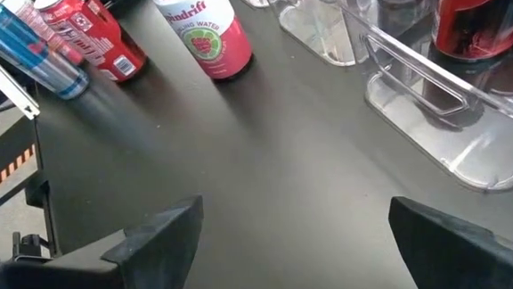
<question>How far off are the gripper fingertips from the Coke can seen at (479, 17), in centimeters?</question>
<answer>Approximately 21.5 centimeters.</answer>
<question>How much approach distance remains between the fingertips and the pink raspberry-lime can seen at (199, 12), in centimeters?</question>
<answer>Approx. 20.7 centimeters.</answer>
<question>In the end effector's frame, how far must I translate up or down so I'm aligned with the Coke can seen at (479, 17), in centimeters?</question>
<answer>The up/down offset of the Coke can seen at (479, 17) from the tool axis, in the gripper frame, is 7.7 centimeters up.</answer>
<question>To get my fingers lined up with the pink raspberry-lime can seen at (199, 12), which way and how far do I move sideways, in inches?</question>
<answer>Roughly 3.0 inches left for the pink raspberry-lime can seen at (199, 12).</answer>
